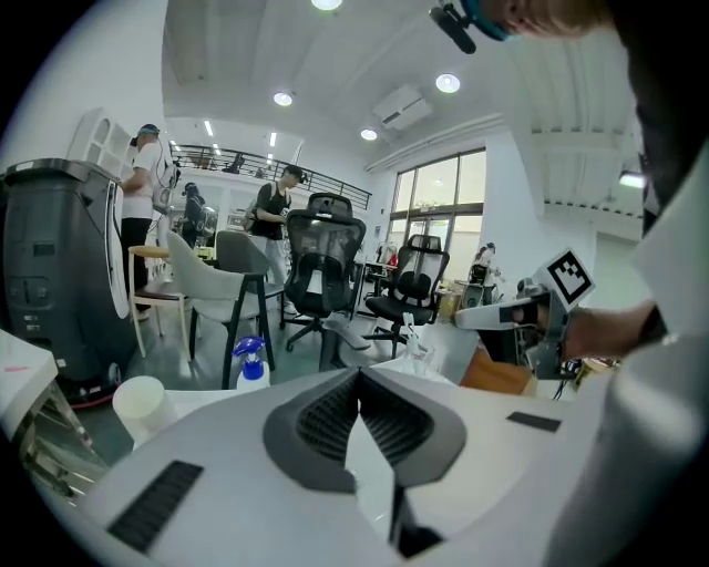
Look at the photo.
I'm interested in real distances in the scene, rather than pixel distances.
The straight-line distance between point (235, 224) and point (352, 318) is 5.07 meters.
Point (291, 220) lies at a distance from point (326, 193) of about 0.28 meters.
Comparing how far point (233, 168) and point (326, 193) are from the camera, the farther is point (233, 168).
Point (391, 344) and point (417, 307) are 0.45 meters apart.
From the camera's viewpoint, the farther of point (352, 318) and point (391, 344) is point (352, 318).
The z-distance from the camera to point (291, 220) is 1.01 meters.
In this photo, of point (235, 224) and point (417, 307), the one closer to the camera is point (417, 307).
